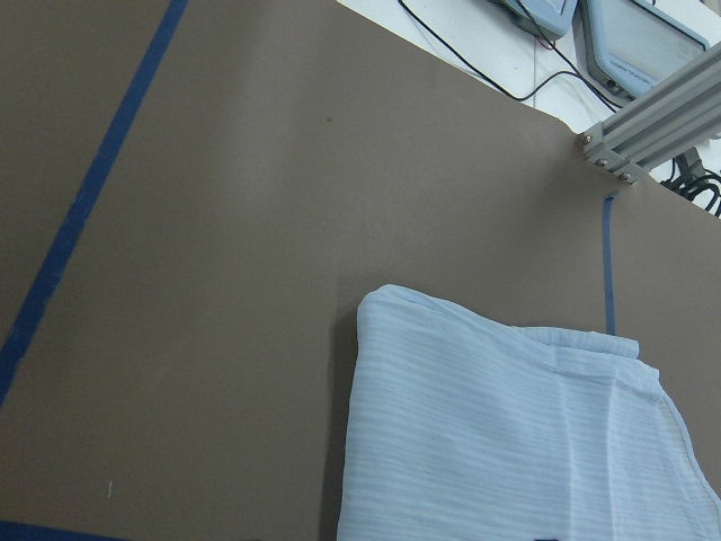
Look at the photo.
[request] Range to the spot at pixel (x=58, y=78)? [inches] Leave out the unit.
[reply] 11.6
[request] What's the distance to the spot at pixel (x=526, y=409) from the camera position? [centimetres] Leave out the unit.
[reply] 36.6
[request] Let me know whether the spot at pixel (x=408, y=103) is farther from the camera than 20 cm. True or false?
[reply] true
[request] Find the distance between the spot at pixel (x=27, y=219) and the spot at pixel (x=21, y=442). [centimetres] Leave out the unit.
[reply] 10.9
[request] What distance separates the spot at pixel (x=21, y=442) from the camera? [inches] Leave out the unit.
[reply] 9.1
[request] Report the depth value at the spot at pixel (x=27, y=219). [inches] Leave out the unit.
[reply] 10.4
